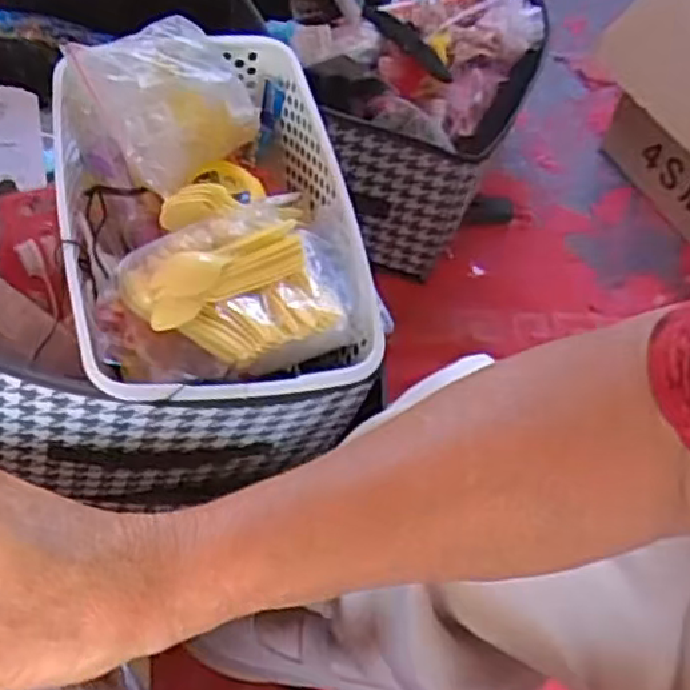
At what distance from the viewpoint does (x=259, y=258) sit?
55.1cm

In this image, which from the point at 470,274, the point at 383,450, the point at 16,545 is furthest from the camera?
the point at 470,274

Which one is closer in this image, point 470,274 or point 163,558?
point 163,558

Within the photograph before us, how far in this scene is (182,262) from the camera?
52.5 centimetres

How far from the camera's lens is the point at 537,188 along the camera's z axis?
112.2cm

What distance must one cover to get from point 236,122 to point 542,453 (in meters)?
0.395

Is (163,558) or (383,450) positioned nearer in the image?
(163,558)

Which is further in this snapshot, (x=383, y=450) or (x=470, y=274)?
(x=470, y=274)

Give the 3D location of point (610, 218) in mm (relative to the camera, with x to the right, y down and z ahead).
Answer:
(315, -161, 1105)

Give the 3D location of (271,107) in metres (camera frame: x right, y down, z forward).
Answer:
(-0.061, -0.193, 0.670)

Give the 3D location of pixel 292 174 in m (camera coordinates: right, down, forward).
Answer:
(-0.044, -0.139, 0.673)

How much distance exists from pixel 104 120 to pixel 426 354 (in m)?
0.475

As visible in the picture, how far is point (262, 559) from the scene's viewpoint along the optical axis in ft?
0.921

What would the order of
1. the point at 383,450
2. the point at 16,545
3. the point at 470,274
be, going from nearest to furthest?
the point at 16,545
the point at 383,450
the point at 470,274

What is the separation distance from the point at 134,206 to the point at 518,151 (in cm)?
69.3

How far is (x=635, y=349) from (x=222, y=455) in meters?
0.328

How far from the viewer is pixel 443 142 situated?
0.973 metres

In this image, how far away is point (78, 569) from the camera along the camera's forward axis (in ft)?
0.818

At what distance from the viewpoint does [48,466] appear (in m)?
0.576

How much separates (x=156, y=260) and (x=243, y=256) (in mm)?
59

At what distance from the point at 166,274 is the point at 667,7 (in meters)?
0.685

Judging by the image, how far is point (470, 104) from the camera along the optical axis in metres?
0.994

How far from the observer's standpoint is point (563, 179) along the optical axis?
1140mm
